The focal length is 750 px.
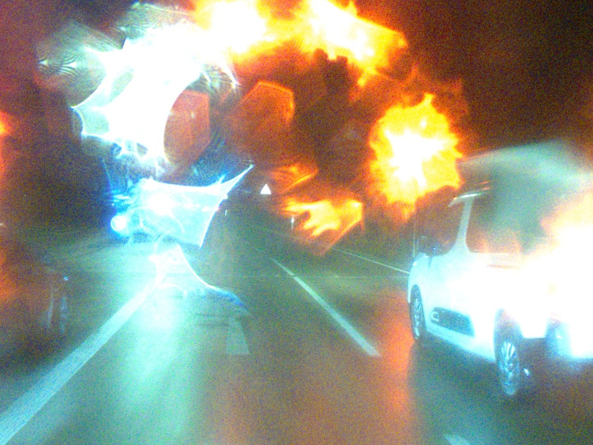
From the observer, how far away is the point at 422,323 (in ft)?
28.7

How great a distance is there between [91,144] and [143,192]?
340 inches

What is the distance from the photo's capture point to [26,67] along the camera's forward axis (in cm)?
1258

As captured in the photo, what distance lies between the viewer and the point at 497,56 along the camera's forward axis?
2185 cm

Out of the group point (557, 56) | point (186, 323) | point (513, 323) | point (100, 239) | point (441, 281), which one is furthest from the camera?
point (100, 239)

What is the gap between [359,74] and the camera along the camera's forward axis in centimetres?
3368

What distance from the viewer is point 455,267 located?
770 cm

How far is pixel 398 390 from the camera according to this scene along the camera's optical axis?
6.64 m

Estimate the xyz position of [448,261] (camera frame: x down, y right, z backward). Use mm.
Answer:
(391, 1596, -7992)

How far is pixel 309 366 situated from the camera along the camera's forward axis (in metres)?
7.52

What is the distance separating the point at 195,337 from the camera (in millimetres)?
8812

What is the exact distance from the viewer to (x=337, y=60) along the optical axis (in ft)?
71.1

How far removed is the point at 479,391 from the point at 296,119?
63375mm

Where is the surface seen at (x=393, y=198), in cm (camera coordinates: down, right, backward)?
(-83, 350, -2733)

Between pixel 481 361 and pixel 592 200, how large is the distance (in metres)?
1.88

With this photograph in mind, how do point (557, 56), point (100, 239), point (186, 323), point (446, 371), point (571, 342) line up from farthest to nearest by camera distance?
point (100, 239) > point (557, 56) > point (186, 323) > point (446, 371) > point (571, 342)

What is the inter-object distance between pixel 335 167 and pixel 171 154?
16930 millimetres

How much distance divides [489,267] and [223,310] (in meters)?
5.56

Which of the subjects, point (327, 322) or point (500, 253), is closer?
point (500, 253)

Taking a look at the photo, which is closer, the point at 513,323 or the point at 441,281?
the point at 513,323

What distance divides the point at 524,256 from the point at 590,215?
3.44 feet

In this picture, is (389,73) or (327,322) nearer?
(327,322)

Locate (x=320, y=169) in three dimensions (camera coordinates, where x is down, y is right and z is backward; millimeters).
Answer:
(-3986, 1893, -59753)
